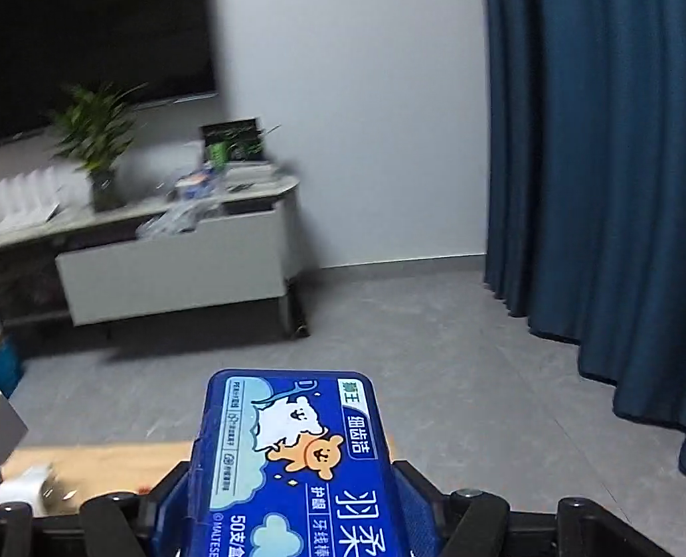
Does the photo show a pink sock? no
Give me the range from the camera to the spot at column 543, row 243. Use m. No need to be exact. 1.3 metres
I want the one farther from the camera, the glossy blue plastic floss-pick case at column 295, row 473 or the spot at column 443, row 471. the spot at column 443, row 471
